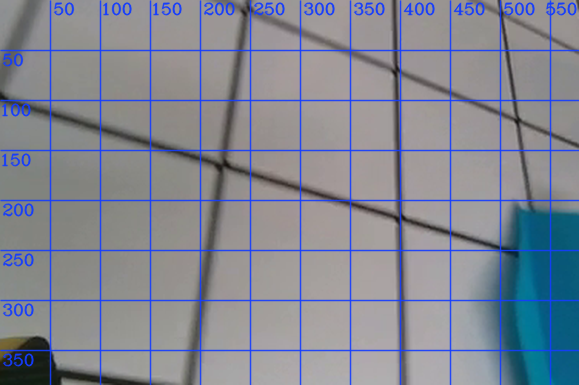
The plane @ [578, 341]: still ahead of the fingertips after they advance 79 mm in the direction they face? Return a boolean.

True

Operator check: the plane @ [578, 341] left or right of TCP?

right

